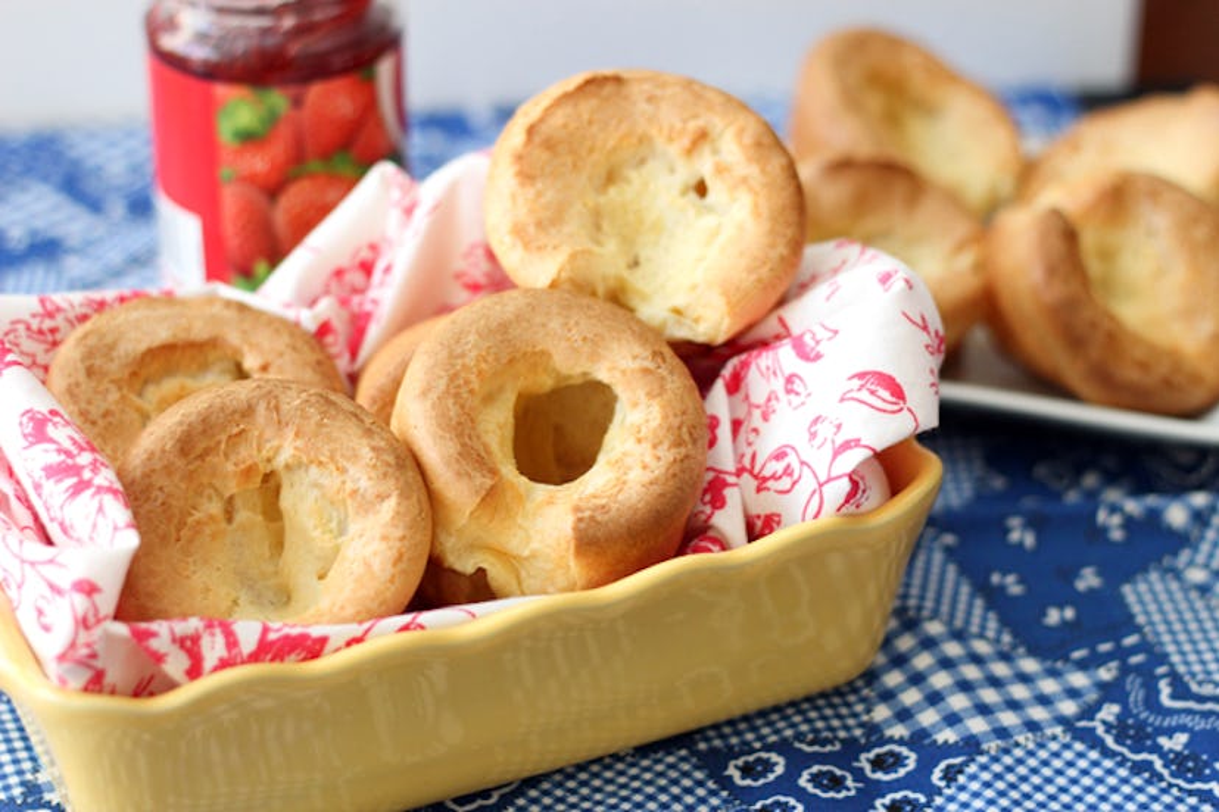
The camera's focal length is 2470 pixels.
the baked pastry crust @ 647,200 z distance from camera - 22.8 inches
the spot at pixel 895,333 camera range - 21.5 inches
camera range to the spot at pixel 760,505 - 21.5 inches
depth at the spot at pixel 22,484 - 20.4 inches
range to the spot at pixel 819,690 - 22.2 inches
